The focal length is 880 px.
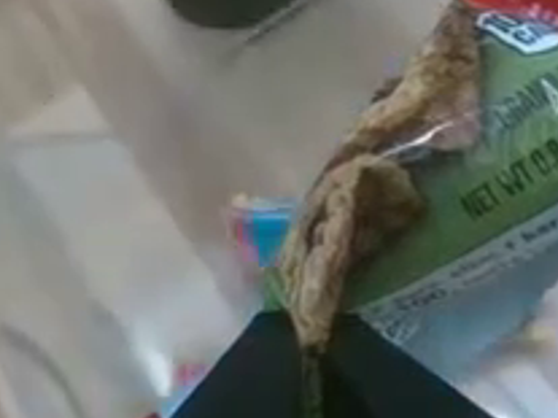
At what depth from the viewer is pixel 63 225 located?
1.227ft

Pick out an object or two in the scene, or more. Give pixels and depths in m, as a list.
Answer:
- green-and-red bar (543, 111): 0.109 m

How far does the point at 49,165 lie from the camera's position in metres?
0.391

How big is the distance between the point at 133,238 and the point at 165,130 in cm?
5.4

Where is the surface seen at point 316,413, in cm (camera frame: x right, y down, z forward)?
(0.4, 2.2, 9.6)

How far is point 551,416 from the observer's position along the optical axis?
303 mm

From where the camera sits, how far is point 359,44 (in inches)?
15.40

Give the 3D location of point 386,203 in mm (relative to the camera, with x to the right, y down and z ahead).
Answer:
(13, -1, 108)

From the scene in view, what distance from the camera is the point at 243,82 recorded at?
15.47 inches

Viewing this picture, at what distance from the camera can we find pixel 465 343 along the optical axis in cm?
12.0

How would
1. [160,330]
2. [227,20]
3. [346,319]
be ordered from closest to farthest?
[346,319] < [160,330] < [227,20]

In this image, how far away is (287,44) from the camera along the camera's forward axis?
399 mm

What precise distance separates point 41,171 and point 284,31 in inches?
5.02

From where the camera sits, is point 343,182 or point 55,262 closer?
point 343,182

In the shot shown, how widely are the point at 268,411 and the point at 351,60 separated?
0.323m

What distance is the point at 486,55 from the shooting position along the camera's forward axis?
114mm

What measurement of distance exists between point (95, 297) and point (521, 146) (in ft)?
0.889
